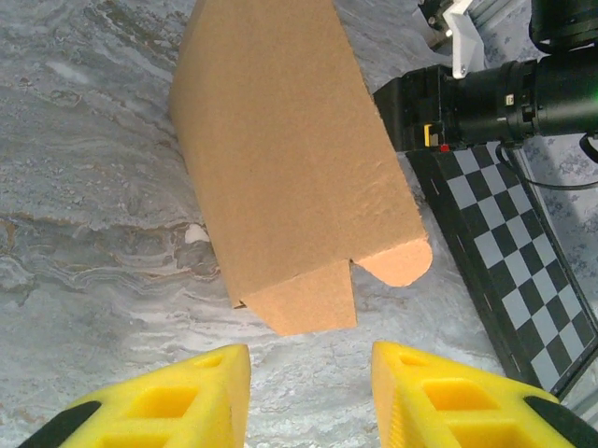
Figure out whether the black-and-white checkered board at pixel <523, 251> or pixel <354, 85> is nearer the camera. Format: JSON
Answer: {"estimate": "pixel <354, 85>"}
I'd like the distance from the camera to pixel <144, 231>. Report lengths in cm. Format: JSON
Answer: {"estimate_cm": 30.9}
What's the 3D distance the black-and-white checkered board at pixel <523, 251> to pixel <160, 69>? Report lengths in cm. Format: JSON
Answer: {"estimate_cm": 49.7}
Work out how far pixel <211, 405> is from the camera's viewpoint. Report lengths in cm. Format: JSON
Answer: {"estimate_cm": 6.2}
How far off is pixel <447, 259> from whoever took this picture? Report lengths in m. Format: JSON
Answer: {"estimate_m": 0.475}
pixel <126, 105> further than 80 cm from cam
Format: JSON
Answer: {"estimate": false}
